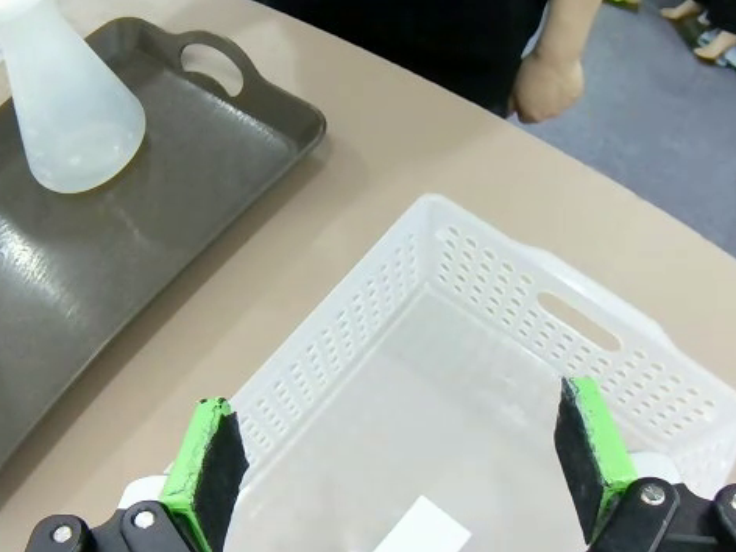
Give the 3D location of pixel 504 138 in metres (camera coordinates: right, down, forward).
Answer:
(0.105, -0.107, 0.422)

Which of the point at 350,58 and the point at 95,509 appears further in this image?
the point at 350,58

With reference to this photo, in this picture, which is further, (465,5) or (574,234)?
(465,5)

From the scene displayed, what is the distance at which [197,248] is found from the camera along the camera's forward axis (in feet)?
1.161

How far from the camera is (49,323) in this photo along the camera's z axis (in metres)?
0.353

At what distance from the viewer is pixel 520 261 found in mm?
291

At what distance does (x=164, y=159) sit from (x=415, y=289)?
22.2cm

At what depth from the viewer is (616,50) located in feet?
5.556

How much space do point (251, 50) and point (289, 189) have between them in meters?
0.170

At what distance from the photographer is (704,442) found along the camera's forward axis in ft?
0.880

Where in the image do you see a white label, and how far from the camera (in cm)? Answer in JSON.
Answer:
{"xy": [418, 548], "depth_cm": 28.4}

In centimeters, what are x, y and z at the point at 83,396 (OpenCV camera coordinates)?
(-18.6, 7.9, 33.2)

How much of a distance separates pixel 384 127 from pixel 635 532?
0.388m

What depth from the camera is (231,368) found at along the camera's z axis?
13.36 inches

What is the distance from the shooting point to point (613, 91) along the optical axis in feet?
5.223

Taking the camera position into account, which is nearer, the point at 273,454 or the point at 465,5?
the point at 273,454

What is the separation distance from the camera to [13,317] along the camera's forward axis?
356 mm

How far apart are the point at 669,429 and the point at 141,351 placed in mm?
333
